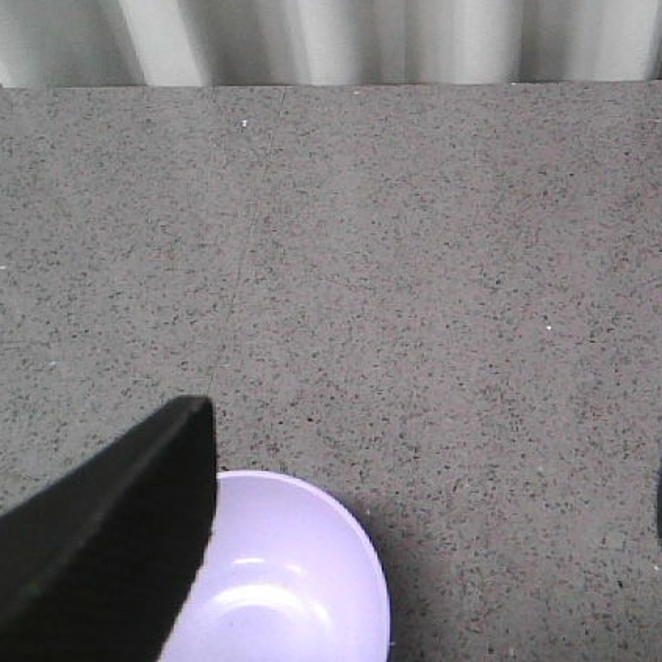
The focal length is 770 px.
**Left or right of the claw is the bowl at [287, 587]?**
The bowl at [287, 587]? left.

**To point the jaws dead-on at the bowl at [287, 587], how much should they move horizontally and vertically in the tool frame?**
You'd move 6.9 centimetres left and 19.2 centimetres down.

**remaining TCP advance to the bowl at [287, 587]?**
17.4 centimetres along the approach axis.

